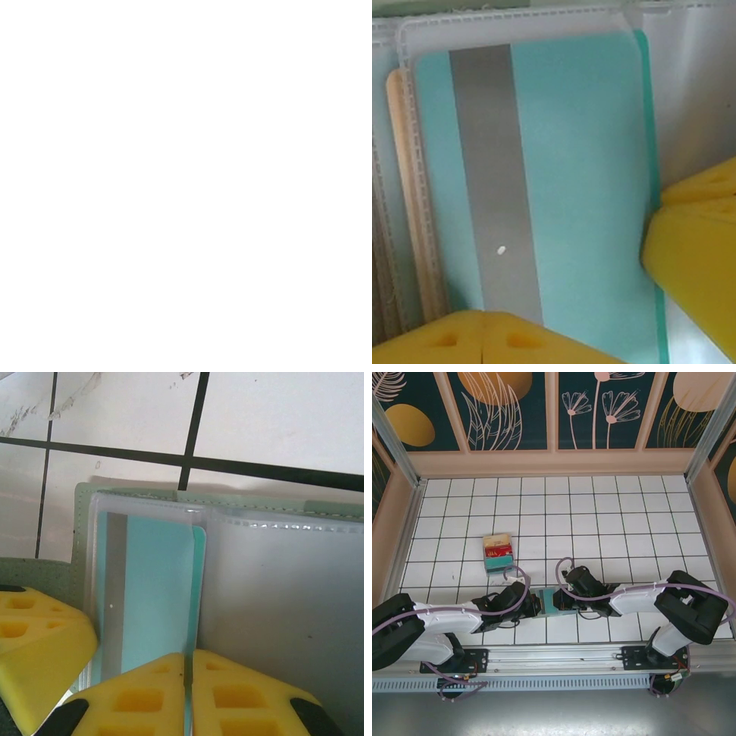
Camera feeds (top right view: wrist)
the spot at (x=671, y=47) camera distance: 131 mm
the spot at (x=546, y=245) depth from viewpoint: 107 mm
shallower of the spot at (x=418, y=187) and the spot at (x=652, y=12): the spot at (x=418, y=187)
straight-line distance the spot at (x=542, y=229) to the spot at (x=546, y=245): 4 mm
